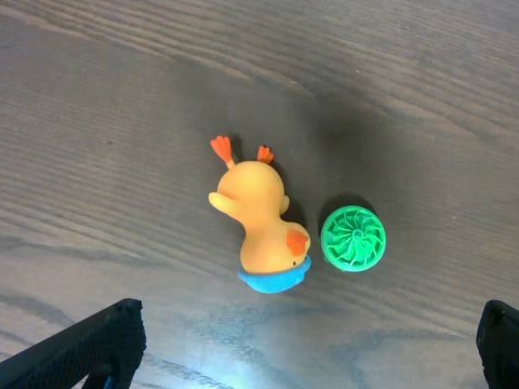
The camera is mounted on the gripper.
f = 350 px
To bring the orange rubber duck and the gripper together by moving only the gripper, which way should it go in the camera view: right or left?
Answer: left
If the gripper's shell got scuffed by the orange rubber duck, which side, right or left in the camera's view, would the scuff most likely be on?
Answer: left
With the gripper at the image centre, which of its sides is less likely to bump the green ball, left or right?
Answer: left
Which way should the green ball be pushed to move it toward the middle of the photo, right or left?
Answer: left
